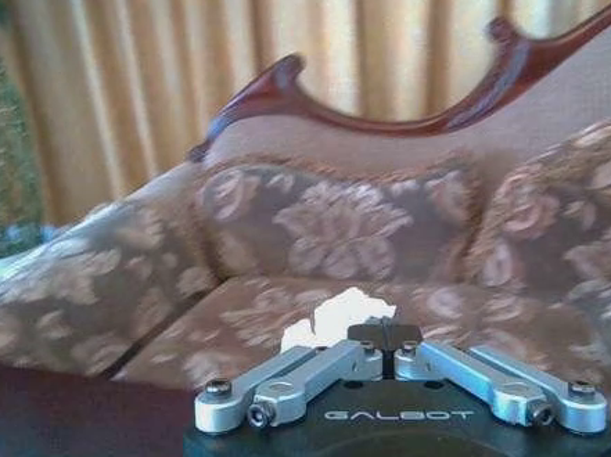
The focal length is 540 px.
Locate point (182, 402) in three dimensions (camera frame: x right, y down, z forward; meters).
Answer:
(-0.083, 0.119, 0.384)

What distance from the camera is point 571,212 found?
1090mm

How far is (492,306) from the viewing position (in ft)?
3.669

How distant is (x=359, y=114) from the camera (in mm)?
1962

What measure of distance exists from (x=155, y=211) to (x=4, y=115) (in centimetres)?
75.9

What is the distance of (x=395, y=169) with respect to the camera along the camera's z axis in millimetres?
1353

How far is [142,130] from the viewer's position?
2.258m

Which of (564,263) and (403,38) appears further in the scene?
(403,38)

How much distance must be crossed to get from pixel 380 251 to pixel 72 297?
0.649 meters

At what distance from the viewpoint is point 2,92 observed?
1.728 meters

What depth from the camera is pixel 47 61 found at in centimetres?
232.8

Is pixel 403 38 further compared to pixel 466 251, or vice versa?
pixel 403 38

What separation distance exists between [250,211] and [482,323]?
0.600 m

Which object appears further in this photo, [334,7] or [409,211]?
[334,7]

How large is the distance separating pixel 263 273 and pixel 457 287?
46.6cm

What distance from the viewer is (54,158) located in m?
2.538

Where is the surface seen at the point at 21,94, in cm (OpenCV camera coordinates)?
(-119.0, -56.6, 236.5)

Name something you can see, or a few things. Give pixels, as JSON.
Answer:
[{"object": "white paper wad", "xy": [330, 315]}]
